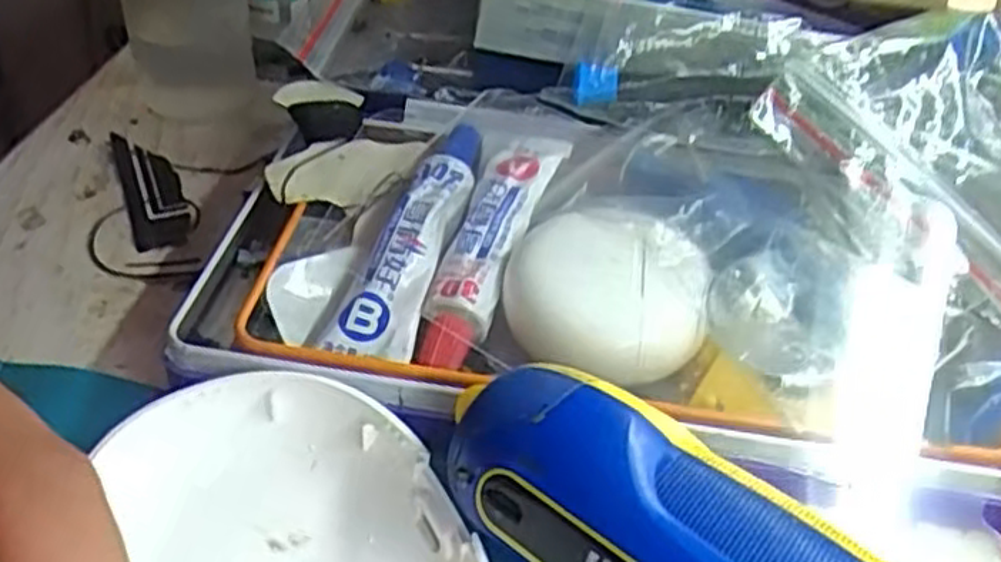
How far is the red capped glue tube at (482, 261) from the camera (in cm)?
21.9
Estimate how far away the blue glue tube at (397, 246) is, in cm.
22.1
